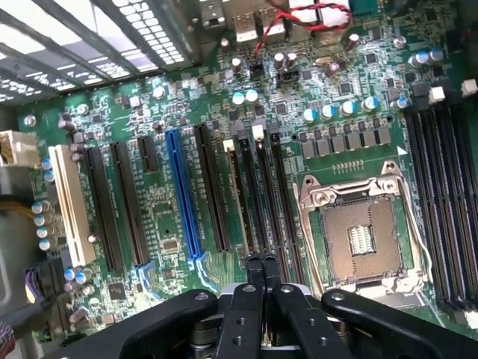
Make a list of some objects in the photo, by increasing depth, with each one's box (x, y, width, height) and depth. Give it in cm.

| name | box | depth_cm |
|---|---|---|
| white plastic connector | [462, 79, 16, 18] | 18.0 |
| white plastic connector | [429, 87, 16, 18] | 18.1 |
| red wire | [254, 3, 98, 55] | 18.5 |
| white plastic connector | [223, 139, 12, 14] | 18.9 |
| black PCIe slot | [270, 133, 35, 151] | 19.2 |
| silver capacitor | [273, 52, 12, 18] | 19.2 |
| silver capacitor | [232, 58, 10, 15] | 19.4 |
| white plastic connector | [0, 131, 40, 37] | 19.6 |
| black PCIe slot | [194, 124, 37, 127] | 20.2 |
| black RAM slot | [137, 135, 23, 38] | 20.2 |
| white PCI slot | [49, 145, 47, 121] | 20.2 |
| blue PCIe slot | [165, 129, 39, 131] | 20.3 |
| silver capacitor | [58, 120, 18, 12] | 20.4 |
| black PCIe slot | [239, 139, 31, 114] | 20.6 |
| black PCIe slot | [255, 141, 35, 141] | 20.6 |
| black PCIe slot | [110, 142, 40, 124] | 20.6 |
| black PCIe slot | [228, 150, 27, 103] | 20.7 |
| black RAM slot | [84, 147, 40, 124] | 20.8 |
| green computer motherboard | [18, 0, 460, 339] | 20.9 |
| silver capacitor | [69, 307, 20, 17] | 21.6 |

